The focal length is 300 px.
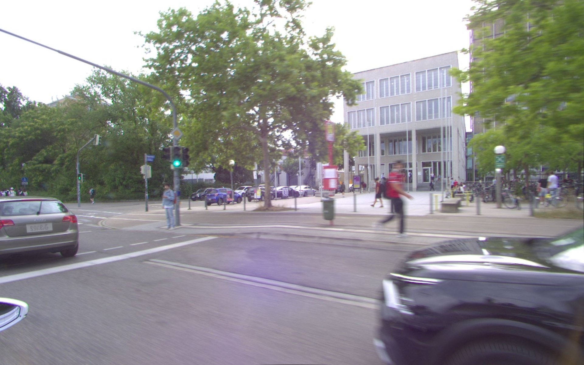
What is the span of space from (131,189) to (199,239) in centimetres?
3171

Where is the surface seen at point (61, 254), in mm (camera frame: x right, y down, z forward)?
(-5674, 1572, 7344)

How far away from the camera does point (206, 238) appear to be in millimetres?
9368

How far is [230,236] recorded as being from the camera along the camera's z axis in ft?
31.2

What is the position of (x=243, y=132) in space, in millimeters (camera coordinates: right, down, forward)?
(-3254, -3566, 19830)

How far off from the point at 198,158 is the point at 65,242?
11.3 m

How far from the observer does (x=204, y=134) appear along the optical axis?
17.8 metres

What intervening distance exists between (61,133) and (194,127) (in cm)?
2925

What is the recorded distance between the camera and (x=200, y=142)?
17.0 meters

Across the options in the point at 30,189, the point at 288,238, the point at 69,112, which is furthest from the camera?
the point at 30,189

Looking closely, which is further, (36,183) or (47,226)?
(36,183)

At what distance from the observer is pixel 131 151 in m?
36.1

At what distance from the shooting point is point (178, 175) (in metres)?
39.7

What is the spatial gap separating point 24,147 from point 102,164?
14.3 m

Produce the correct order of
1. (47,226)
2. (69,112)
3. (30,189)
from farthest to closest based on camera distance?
(30,189)
(69,112)
(47,226)

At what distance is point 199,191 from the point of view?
42.3 m

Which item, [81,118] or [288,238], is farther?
[81,118]

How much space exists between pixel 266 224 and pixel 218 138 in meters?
10.5

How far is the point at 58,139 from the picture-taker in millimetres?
42382

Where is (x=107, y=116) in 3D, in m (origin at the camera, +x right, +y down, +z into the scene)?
(-20.47, -7.59, 33.01)

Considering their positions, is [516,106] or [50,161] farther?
[50,161]

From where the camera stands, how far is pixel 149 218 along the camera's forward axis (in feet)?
51.6

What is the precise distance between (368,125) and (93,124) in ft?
112
